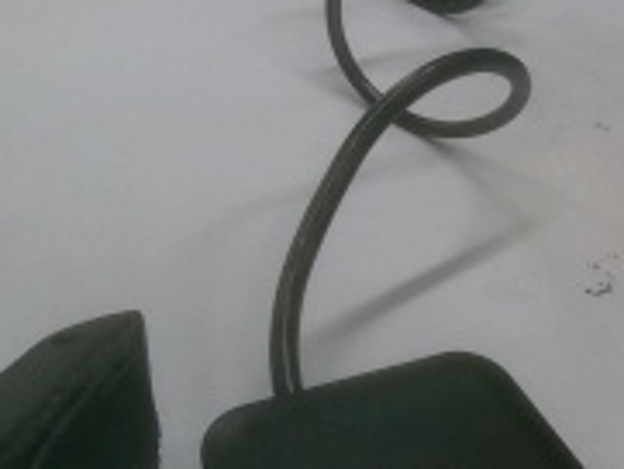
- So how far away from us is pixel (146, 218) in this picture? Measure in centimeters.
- 26.0 centimeters
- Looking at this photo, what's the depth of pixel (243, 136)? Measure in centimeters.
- 30.8 centimeters
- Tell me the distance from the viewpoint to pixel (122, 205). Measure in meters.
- 0.264 meters
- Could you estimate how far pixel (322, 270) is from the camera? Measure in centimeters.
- 24.7 centimeters
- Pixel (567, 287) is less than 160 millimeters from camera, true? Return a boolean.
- False
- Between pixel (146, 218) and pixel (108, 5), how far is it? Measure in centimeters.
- 17.8 centimeters
